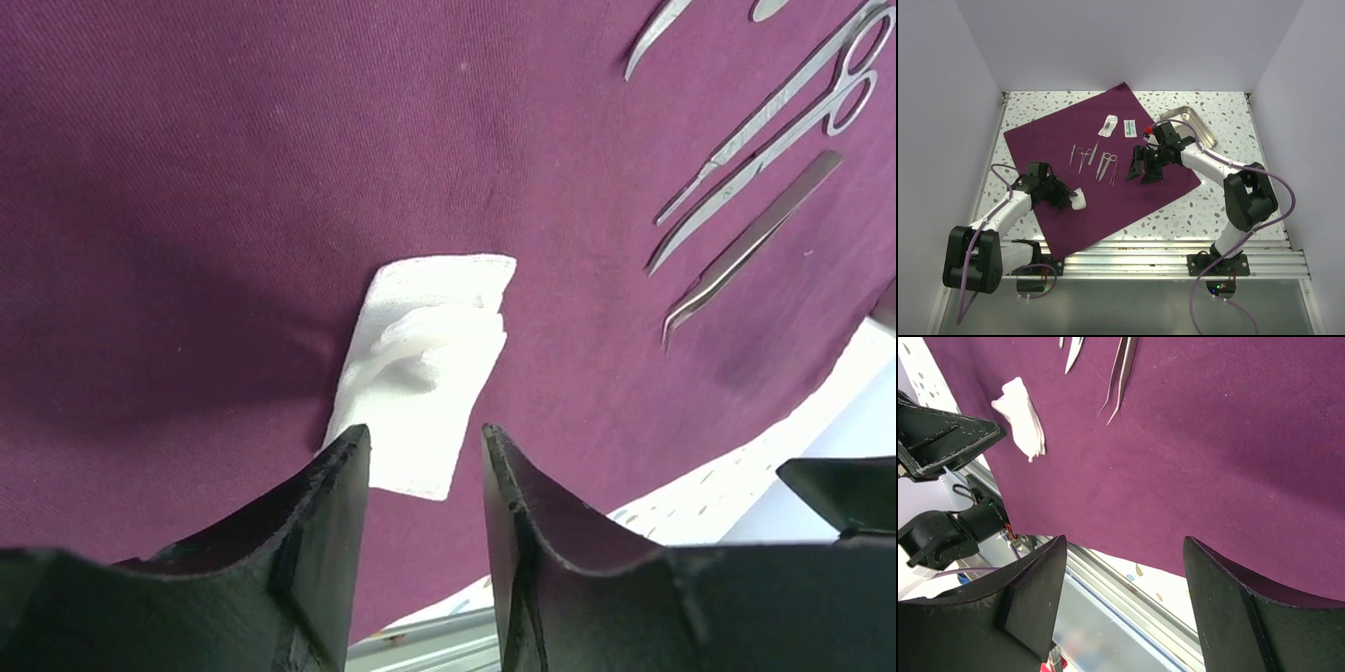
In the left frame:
Q: What is the depth value of the gauze at column 420, row 372 (centimetres)? A rough figure will do.
A: The gauze at column 420, row 372 is at a depth of 17cm.
